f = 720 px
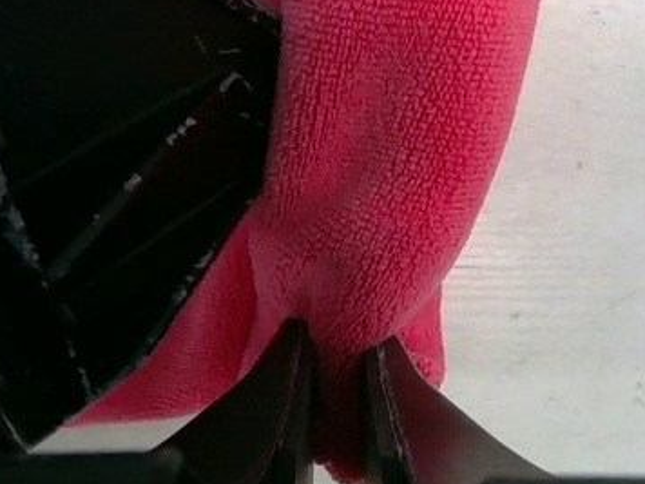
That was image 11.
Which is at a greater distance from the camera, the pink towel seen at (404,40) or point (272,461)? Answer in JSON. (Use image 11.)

{"value": "pink towel seen at (404,40)"}

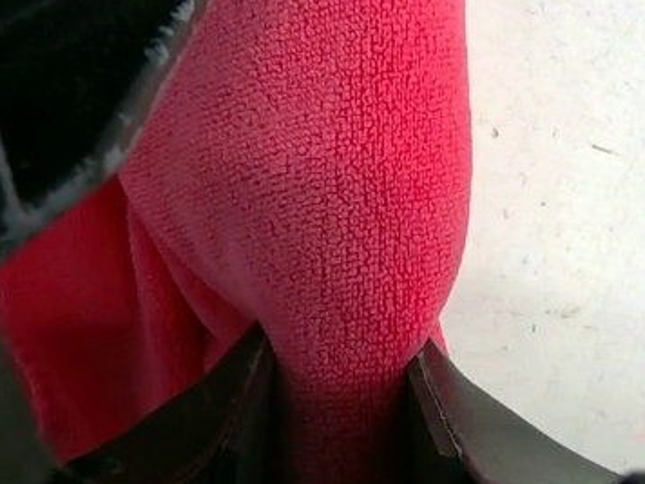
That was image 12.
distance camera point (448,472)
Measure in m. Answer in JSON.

{"value_m": 0.075}

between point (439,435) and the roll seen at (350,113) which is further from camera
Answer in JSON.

{"value": "roll seen at (350,113)"}

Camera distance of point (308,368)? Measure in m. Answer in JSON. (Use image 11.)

{"value_m": 0.120}

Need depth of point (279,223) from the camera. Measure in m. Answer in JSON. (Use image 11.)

{"value_m": 0.123}

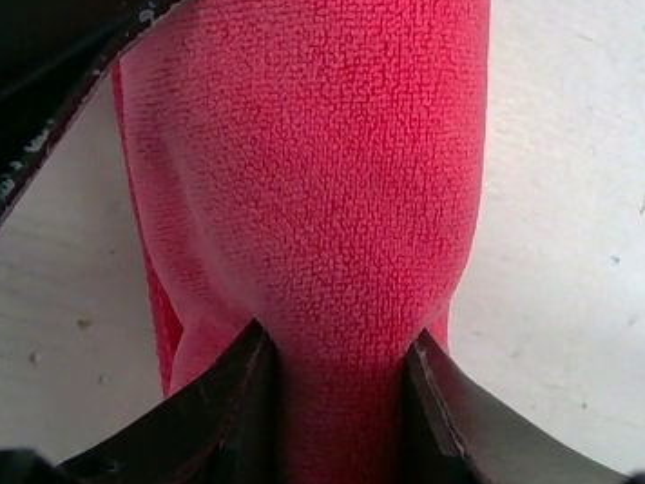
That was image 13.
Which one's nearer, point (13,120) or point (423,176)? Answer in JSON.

{"value": "point (13,120)"}

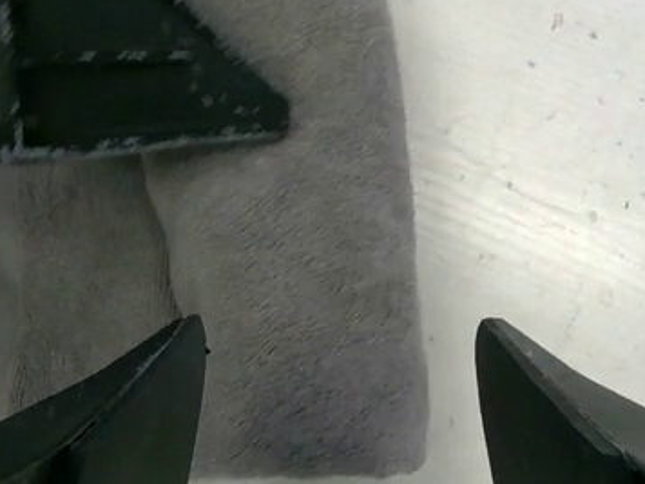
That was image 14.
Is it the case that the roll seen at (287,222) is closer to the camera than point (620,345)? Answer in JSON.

{"value": true}

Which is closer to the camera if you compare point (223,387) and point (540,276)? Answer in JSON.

{"value": "point (223,387)"}

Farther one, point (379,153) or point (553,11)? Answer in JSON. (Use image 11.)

{"value": "point (553,11)"}

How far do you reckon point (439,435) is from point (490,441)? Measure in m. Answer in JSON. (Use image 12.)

{"value_m": 0.006}

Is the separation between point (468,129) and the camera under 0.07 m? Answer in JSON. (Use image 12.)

{"value": false}

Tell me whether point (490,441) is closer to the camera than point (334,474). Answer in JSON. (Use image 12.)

{"value": true}

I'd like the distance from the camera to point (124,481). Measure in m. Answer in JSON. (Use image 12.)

{"value_m": 0.070}

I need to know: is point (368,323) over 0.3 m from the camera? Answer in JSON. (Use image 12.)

{"value": false}

